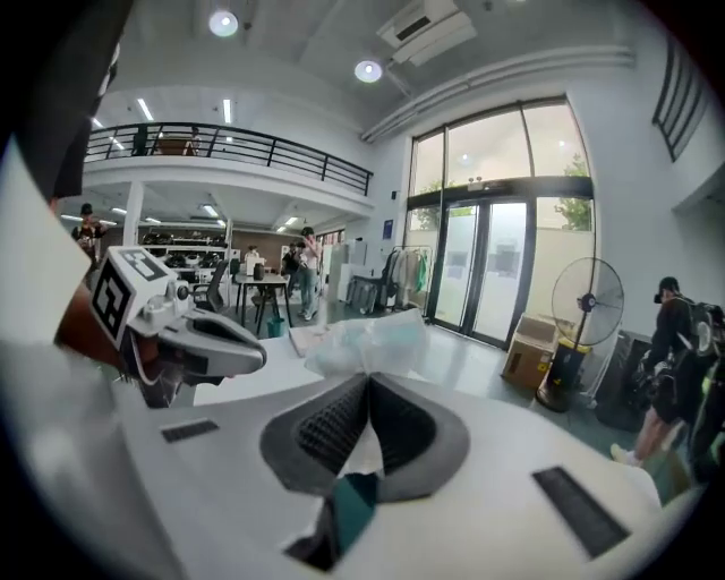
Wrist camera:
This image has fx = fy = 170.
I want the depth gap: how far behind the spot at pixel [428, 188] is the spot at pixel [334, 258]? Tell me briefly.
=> Just about 1.68 m.
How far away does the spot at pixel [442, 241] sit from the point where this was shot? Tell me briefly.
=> 3.24 m.
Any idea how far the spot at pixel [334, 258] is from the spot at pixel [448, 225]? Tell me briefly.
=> Somewhere around 3.32 m.
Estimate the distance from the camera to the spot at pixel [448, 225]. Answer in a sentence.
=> The depth is 3.17 m.
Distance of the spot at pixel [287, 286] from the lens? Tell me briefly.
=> Looks like 2.18 m.
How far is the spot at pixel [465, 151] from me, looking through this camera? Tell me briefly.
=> Around 2.66 m.
